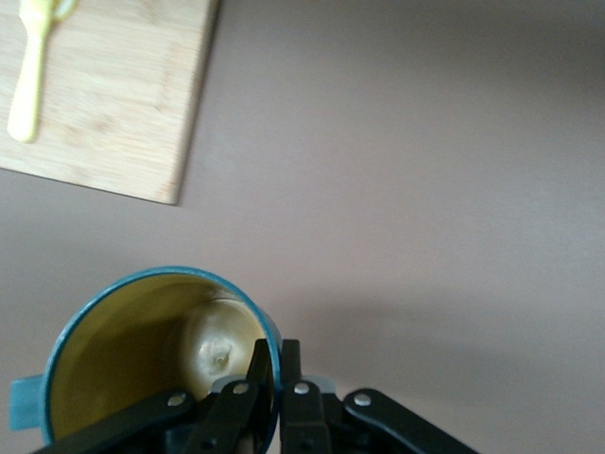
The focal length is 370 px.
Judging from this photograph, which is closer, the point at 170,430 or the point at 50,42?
the point at 170,430

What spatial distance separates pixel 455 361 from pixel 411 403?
0.197 feet

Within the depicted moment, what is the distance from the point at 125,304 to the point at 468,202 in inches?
12.29

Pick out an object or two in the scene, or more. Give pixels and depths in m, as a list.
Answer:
- cutting board (105, 95): 0.363 m

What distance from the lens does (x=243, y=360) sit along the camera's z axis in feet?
0.681

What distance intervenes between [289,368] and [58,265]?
360 mm

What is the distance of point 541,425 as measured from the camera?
0.353m

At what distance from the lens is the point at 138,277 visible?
14.2cm

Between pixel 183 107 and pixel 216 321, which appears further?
pixel 183 107

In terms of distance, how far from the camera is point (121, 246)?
379 millimetres

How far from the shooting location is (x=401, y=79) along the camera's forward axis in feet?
1.165

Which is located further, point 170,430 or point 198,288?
point 198,288

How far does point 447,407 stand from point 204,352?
27.1cm

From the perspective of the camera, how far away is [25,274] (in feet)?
1.273

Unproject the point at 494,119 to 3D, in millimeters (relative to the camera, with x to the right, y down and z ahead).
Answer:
(183, -105, 350)

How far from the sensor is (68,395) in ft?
0.460

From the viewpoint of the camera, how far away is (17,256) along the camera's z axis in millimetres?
388

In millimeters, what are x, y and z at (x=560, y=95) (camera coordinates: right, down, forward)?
(243, -127, 345)
